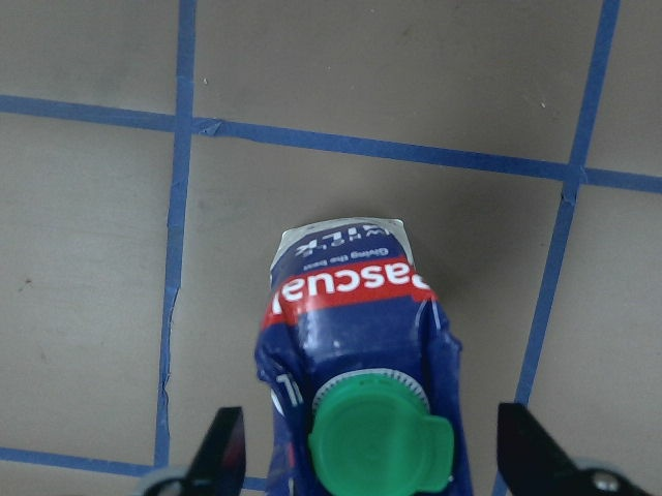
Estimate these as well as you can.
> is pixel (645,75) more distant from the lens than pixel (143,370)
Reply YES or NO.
NO
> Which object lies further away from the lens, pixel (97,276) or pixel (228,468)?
pixel (97,276)
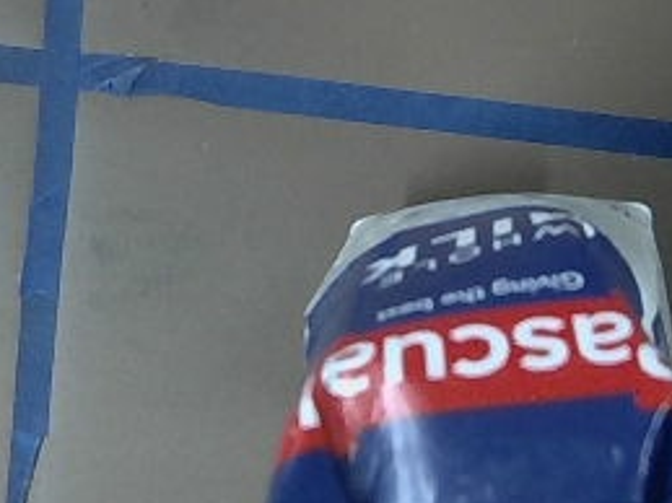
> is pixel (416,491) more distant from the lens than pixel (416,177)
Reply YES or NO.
NO
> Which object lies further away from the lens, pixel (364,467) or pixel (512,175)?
pixel (512,175)
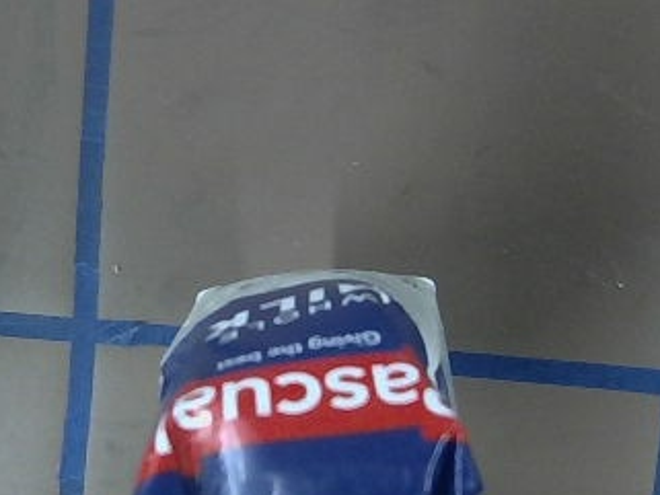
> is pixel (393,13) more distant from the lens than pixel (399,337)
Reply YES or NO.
YES
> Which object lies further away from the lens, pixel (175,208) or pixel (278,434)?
pixel (175,208)
